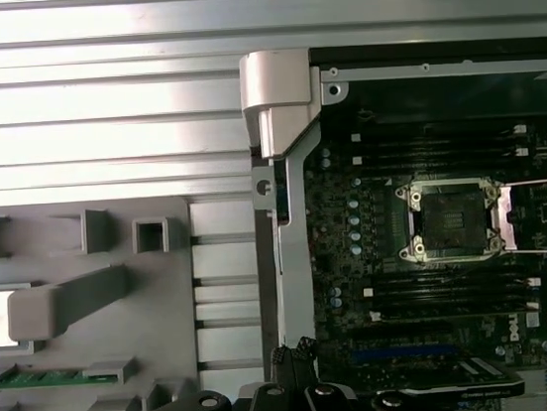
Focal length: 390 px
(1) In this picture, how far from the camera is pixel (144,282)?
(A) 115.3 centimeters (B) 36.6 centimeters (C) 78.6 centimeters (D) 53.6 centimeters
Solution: B
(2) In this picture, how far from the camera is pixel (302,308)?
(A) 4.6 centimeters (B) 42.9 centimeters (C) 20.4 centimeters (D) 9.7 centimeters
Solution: C
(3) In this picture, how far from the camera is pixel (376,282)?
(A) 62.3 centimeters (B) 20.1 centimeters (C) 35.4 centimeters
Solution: C
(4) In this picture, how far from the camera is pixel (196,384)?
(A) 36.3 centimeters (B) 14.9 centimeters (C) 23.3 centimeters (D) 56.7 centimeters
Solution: A
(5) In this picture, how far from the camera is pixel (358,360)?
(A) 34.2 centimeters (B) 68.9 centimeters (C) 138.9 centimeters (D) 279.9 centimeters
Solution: A
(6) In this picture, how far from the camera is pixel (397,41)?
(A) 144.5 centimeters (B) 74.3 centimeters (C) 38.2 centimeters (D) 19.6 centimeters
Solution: C
